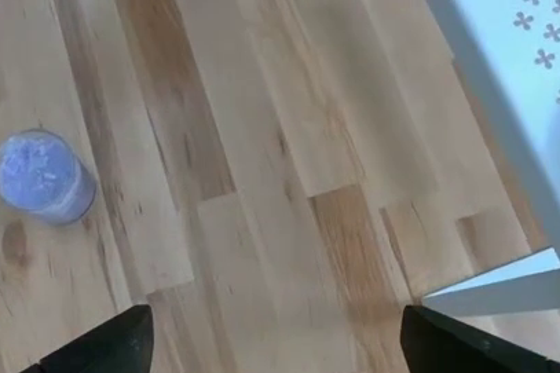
[INFO] TCP approach distance the white stand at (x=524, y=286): 2.7 in.
[INFO] lateral correction for the white stand: Right.
